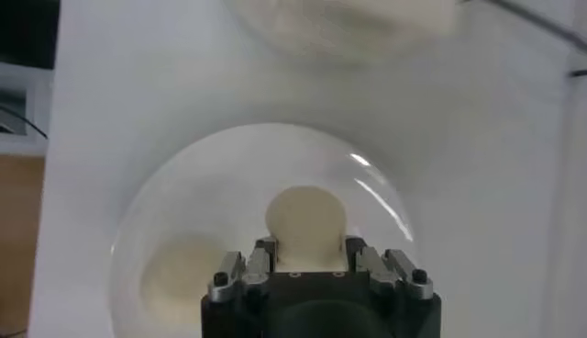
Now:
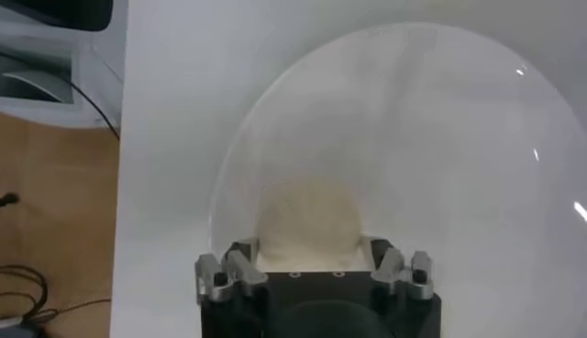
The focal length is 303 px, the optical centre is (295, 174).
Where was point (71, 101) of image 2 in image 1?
[24, 133]
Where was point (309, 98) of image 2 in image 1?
[190, 175]
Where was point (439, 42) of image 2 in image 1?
[292, 132]
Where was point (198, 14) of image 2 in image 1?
[105, 107]
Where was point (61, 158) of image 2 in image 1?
[14, 183]
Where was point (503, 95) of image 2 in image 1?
[343, 170]
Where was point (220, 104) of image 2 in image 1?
[122, 177]
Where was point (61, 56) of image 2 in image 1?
[15, 91]
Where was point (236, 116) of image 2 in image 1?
[134, 186]
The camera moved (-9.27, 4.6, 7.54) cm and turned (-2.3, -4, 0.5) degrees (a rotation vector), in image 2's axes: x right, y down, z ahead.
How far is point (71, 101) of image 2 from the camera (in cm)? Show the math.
Same point in image 1: (24, 133)
Lens distortion: small
With the camera's turn undone = (24, 133) rotated by (2.3, 4, -0.5) degrees = (58, 125)
Parallax in y = 125 − 101 = 24 px
Pixels from centre = 125 − 174 = -49 px
Depth = (focal length × move down − pixels from centre × move ahead) ÷ parallax = (303 × 4.6 − (-49) × 7.54) ÷ 24 = (1393.8 − (-369.46)) ÷ 24 = 1763.26 ÷ 24 = 73.5 cm
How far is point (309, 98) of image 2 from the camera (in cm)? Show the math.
Same point in image 1: (190, 175)
Lens distortion: small
With the camera's turn undone = (190, 175) rotated by (2.3, 4, -0.5) degrees = (213, 164)
Parallax in x = 213 − 309 = -96 px
Pixels from centre = 213 − 295 = -82 px
Depth = (focal length × move right − pixels from centre × move ahead) ÷ parallax = (303 × (-9.27) − (-82) × 7.54) ÷ (-96) = (-2808.81 − (-618.28)) ÷ (-96) = -2190.53 ÷ (-96) = 22.8 cm
